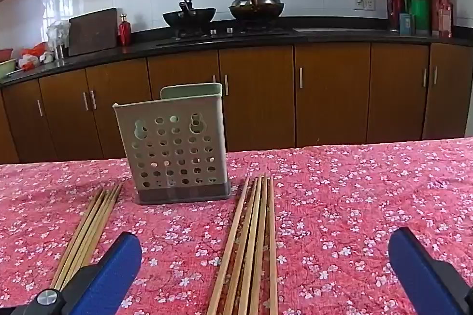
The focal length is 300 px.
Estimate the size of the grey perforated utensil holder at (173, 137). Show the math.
Physical size ≈ 15.7 cm
Opposite edges: (166, 87), (177, 202)
Size in the image = √((177 − 166)² + (202 − 87)²) = 116 px
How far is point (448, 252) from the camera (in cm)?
26.4
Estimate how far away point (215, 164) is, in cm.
37.4
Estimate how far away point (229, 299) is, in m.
0.237
